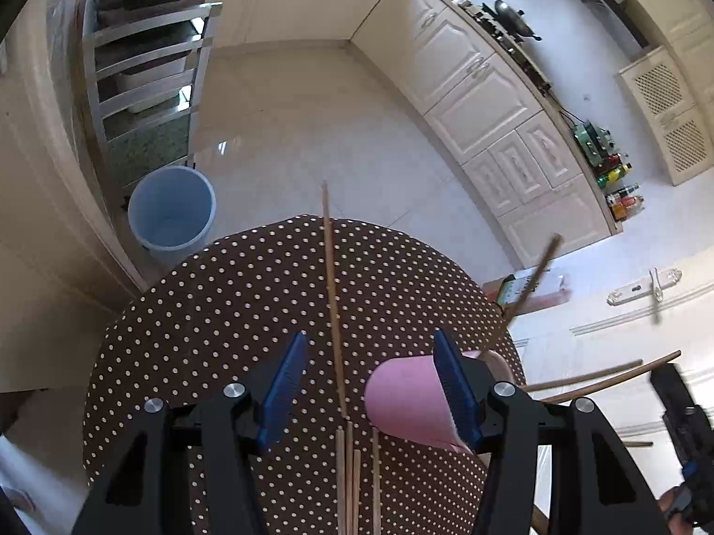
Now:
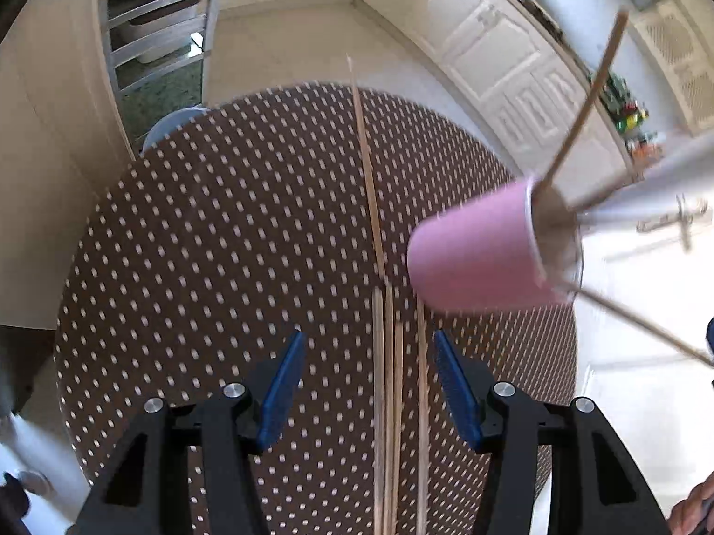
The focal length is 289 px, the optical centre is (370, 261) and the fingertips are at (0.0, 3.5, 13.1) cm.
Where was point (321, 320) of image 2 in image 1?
[294, 432]
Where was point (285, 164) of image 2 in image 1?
[261, 305]
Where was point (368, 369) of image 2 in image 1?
[332, 480]
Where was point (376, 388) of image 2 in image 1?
[338, 493]
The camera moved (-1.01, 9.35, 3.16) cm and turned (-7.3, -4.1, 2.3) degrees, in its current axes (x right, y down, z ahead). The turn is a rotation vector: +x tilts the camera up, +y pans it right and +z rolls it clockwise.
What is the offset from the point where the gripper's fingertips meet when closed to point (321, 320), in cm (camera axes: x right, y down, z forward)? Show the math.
Same point in image 1: (294, 432)
Lens distortion: too large to triangulate
Depth by eye ≈ 18.7 cm
Right of the camera = (x − centre x) × depth / focal length = (321 − 370) × 18.7 / 289 = -3.2 cm
Down from the camera = (y − centre y) × depth / focal length = (320 − 261) × 18.7 / 289 = 3.8 cm
Offset = (right, down, depth) − fingertips = (-3.2, 3.8, 18.7) − (0.0, 3.5, 13.1) = (-3.2, 0.3, 5.6) cm
Would closing now pinch that exact spot? no
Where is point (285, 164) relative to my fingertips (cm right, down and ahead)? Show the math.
Same point in image 1: (261, 305)
Lens distortion: too large to triangulate
Depth by eye ≈ 20.0 cm
Right of the camera ≈ -6.3 cm
Down from the camera ≈ -7.2 cm
Offset = (right, down, depth) − fingertips = (-6.3, -7.2, 20.0) − (0.0, 3.5, 13.1) = (-6.3, -10.7, 6.9) cm
Would closing now pinch that exact spot? no
